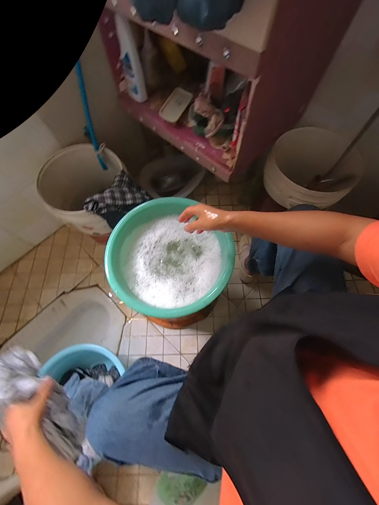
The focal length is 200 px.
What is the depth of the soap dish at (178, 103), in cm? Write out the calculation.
Endpoints: (186, 90), (164, 120)
Actual size ≈ 12.7 cm
Apparent size = √((186 − 164)² + (120 − 90)²) = 37 px
Depth = focal length × actual size ÷ apparent size = 200 × 12.7 ÷ 37 = 68.6 cm
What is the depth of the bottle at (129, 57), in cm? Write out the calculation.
Endpoints: (121, 16), (139, 102)
Actual size ≈ 29.0 cm
Apparent size = √((139 − 121)² + (102 − 16)²) = 88 px
Depth = focal length × actual size ÷ apparent size = 200 × 29.0 ÷ 88 = 65.9 cm
